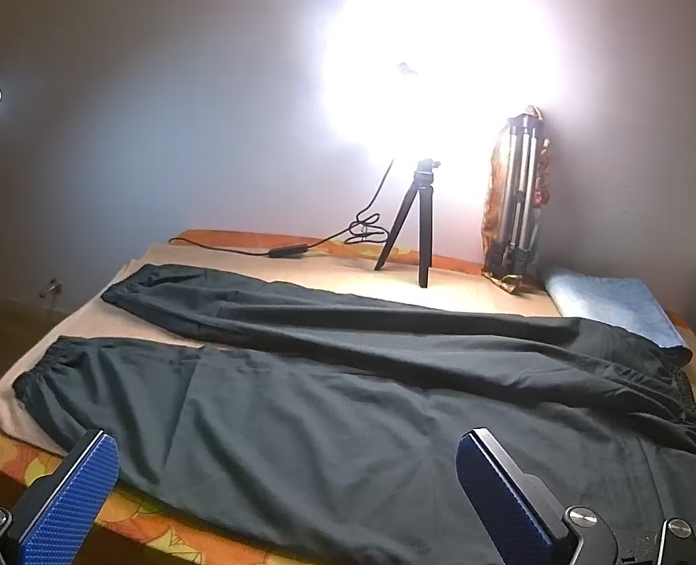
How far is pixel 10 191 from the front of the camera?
803mm

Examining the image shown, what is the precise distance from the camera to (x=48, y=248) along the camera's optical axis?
0.866 m

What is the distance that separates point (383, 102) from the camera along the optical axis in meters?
0.615

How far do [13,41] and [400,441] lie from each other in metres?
1.187

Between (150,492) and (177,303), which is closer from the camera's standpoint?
(150,492)

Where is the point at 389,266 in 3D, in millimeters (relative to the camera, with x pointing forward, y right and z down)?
(658, 69, -27)

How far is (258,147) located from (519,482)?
70.1cm

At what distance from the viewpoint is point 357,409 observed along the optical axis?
0.360 meters

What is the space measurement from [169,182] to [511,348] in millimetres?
689

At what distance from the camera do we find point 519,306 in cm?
58.4

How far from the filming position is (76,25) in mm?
590

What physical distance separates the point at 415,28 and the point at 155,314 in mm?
587

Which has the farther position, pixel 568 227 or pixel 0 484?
pixel 568 227

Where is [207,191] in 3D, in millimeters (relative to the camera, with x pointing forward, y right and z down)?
(736, -270, -183)

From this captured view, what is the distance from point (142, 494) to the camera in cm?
24.9

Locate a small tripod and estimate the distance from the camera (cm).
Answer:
(426, 227), 59.2 cm

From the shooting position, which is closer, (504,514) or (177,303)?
(504,514)

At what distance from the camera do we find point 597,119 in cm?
57.8
